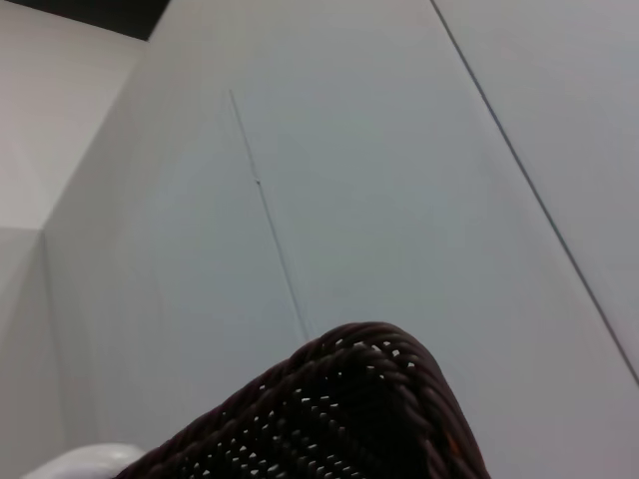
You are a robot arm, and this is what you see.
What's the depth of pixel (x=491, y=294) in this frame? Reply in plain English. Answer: The camera is 0.62 m from pixel (x=491, y=294).
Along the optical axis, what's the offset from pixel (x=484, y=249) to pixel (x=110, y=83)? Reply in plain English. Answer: Pixel (x=110, y=83) is farther by 1.51 m.
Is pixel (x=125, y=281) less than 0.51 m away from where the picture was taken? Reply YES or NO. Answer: NO
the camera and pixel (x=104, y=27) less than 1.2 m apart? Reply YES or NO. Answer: NO
